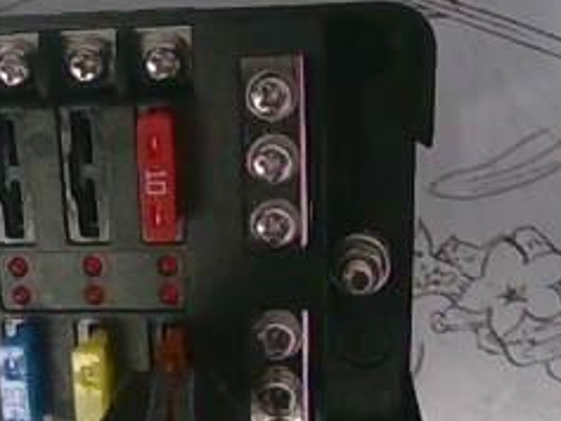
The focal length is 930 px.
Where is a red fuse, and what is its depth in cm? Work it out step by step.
Location: (162, 171)
Endpoints: (155, 109), (161, 244)
Size in pixels = √((161 − 155)² + (244 − 109)²) = 135 px
Physical size ≈ 2.1 cm
Depth = focal length × physical size / size in pixels = 930 × 2.1 / 135 = 14.5 cm
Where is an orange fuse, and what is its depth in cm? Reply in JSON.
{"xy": [176, 341], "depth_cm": 15.2}
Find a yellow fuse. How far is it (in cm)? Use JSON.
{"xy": [93, 381], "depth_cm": 15.2}
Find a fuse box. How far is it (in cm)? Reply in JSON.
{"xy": [140, 277], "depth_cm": 15.2}
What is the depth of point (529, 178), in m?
0.165
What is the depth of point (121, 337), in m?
0.155
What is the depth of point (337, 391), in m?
0.160
